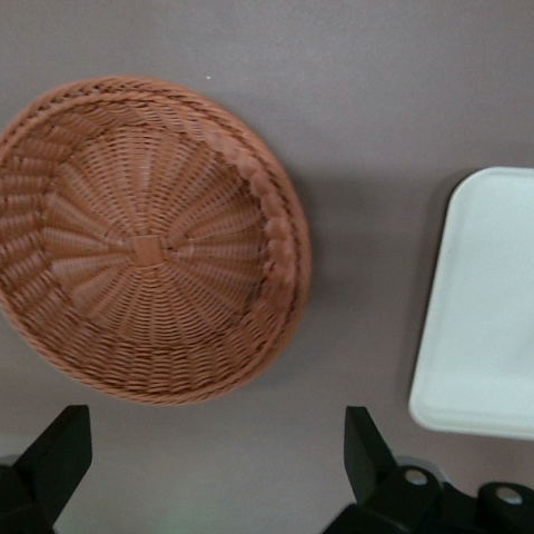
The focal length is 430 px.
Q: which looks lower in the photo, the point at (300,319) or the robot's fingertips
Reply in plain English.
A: In the photo, the robot's fingertips appear lower than the point at (300,319).
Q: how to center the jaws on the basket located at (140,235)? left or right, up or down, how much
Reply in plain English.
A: 0.091 meters to the left and 0.047 meters up.
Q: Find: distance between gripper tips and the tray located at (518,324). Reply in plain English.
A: I estimate 0.356 meters.
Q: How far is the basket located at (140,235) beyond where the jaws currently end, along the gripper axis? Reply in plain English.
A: Around 0.250 meters to go.
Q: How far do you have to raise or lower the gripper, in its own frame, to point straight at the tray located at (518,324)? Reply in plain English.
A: Move 0.036 meters down.
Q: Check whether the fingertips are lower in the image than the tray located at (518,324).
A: Yes.
